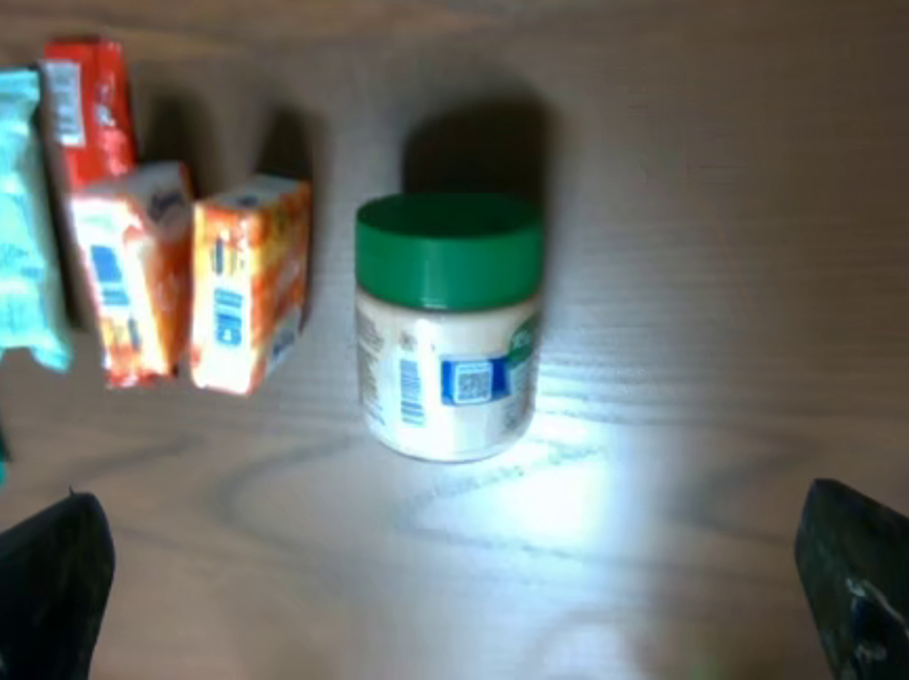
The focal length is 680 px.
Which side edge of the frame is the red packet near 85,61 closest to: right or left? left
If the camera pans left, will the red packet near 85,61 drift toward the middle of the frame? yes
